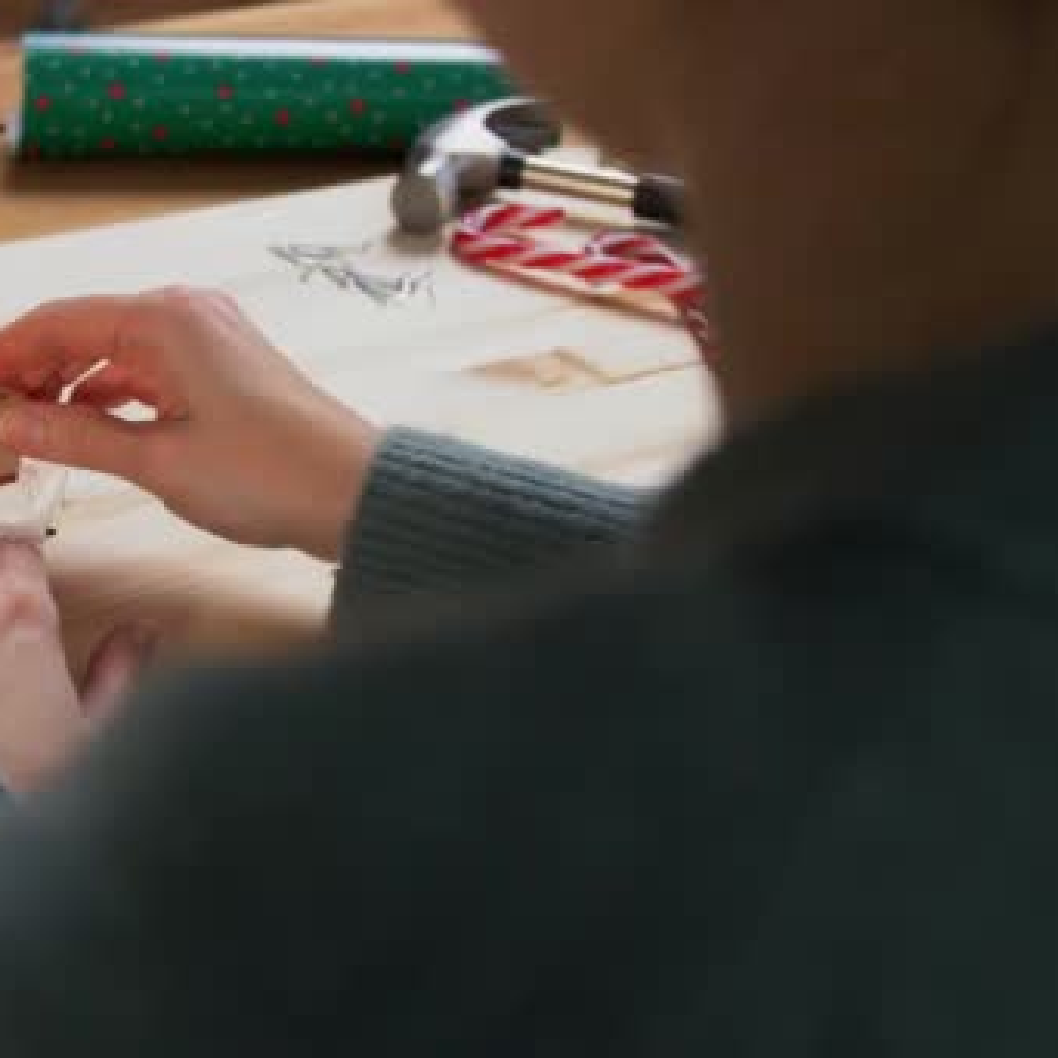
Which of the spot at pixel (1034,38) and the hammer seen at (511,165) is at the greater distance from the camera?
hammer seen at (511,165)
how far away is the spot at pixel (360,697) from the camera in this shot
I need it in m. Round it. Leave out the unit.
1.3
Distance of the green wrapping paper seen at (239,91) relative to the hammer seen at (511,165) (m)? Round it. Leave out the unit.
0.2
